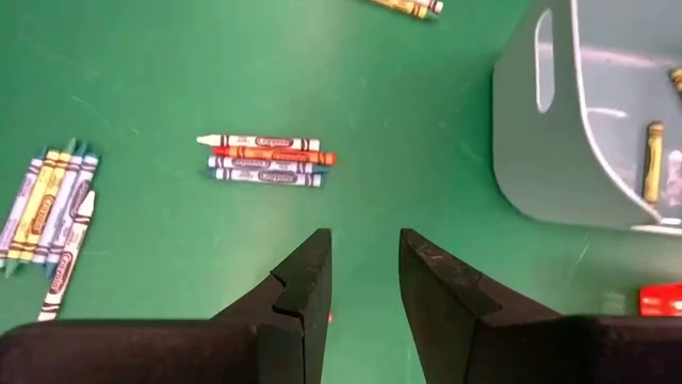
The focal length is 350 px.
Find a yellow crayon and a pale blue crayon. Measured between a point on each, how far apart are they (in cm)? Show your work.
Yellow crayon: pixel (654, 134), depth ≈ 27.9 cm
Pale blue crayon: pixel (91, 160), depth ≈ 25.4 cm
Offset in the image plane ≈ 44.1 cm
Depth offset = 27.9 - 25.4 = 2.5 cm
Distance = √(offset in the image plane² + depth offset²) = √(44.1² + 2.5²) = 44.2 cm
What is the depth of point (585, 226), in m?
0.269
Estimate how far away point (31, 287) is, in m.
0.237
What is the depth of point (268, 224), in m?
0.256
